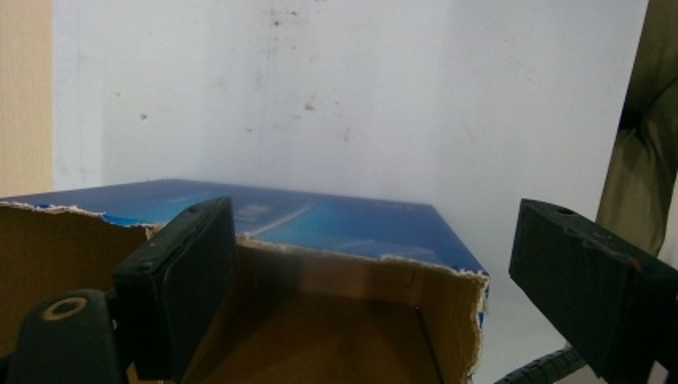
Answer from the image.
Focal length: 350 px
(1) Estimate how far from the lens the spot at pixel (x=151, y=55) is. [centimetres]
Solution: Approximately 31.1 centimetres
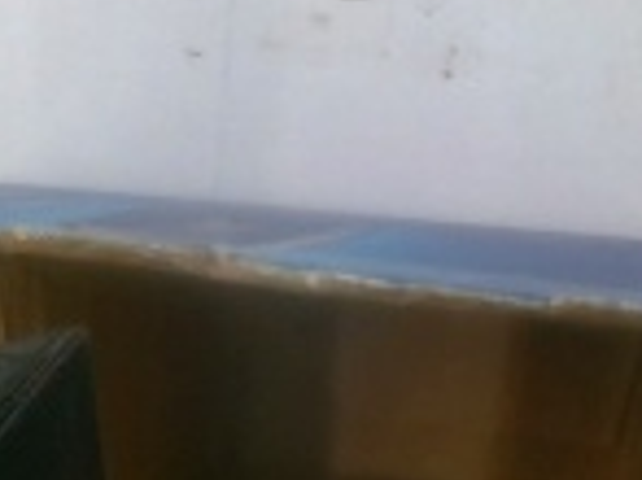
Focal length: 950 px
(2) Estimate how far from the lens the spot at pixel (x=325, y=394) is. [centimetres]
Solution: Approximately 33.7 centimetres
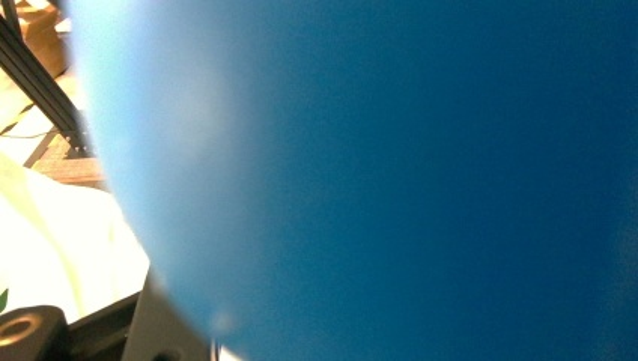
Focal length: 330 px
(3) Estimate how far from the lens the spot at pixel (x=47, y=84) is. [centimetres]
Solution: Approximately 113.2 centimetres
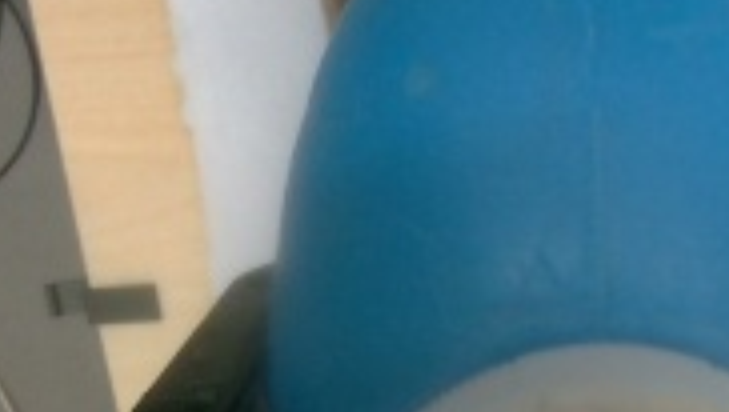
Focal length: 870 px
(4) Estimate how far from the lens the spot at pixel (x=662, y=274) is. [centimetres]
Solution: Approximately 7.1 centimetres
